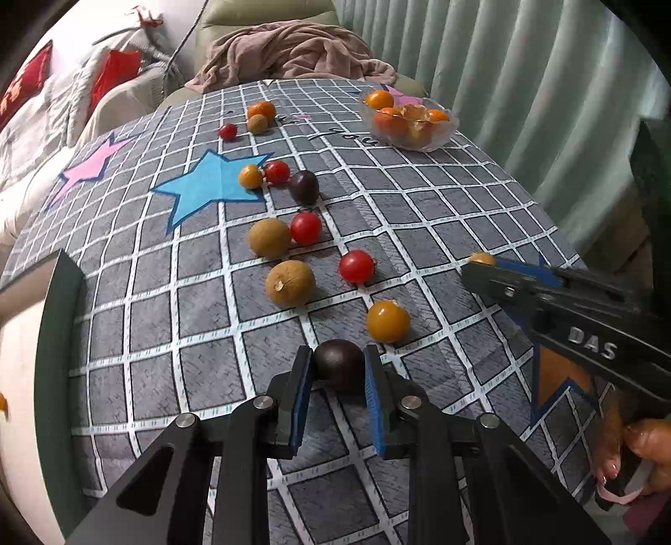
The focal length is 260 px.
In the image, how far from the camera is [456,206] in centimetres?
21.8

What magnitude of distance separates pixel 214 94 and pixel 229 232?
44.8 centimetres

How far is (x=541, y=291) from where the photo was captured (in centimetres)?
8.9

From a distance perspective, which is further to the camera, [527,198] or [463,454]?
[527,198]

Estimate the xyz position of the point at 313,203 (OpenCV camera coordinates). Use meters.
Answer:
(-0.020, -0.065, 0.197)

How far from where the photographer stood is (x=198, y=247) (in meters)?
0.165

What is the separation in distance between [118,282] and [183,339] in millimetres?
83

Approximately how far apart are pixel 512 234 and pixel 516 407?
0.164 metres

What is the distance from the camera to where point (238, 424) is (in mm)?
63

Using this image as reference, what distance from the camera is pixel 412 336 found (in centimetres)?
14.3

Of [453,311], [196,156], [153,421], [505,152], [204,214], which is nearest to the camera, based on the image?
[153,421]

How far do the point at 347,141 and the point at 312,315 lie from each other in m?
0.221

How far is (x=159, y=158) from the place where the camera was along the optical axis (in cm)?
23.7

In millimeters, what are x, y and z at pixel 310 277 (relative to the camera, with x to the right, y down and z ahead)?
(-15, -5, 138)

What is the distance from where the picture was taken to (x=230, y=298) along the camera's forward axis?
146mm

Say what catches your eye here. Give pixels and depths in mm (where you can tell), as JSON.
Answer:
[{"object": "dark-rimmed tray", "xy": [55, 327]}, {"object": "dark purple fruit", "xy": [339, 369], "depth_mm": 106}, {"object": "grey checked tablecloth", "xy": [420, 201], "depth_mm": 213}]

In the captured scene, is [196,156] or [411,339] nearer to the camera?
[411,339]

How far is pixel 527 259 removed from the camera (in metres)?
0.192
